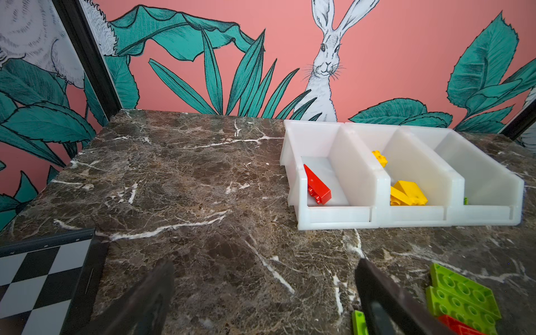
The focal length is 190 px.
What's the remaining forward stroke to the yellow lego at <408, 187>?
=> about 0.20 metres
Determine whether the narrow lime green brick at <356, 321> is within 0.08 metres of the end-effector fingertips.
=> no
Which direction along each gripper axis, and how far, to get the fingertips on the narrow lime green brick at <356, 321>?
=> right: 0.10 metres / down: 0.14 metres / forward: 0.05 metres
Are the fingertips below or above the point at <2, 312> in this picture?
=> above
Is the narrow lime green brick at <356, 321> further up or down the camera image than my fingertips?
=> down
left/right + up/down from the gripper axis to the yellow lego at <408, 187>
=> right: 0.25 metres / down: 0.09 metres
